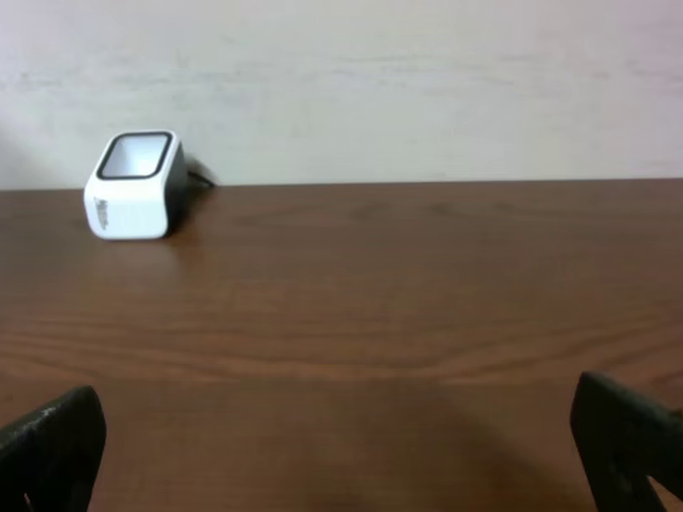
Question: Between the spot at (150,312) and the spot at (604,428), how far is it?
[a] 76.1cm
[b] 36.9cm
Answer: b

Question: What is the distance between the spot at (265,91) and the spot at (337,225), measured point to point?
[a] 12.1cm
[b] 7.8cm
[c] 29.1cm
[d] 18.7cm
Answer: d

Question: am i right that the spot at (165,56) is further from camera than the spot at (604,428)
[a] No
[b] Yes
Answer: b

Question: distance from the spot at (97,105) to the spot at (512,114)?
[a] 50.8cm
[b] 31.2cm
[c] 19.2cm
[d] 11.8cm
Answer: a

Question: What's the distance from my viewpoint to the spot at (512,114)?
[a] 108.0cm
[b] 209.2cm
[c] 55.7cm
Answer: c

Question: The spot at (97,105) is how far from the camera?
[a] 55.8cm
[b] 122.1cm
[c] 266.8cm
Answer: a

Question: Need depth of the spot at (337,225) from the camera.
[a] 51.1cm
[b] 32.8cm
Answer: a

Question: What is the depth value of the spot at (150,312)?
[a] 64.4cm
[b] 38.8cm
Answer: b

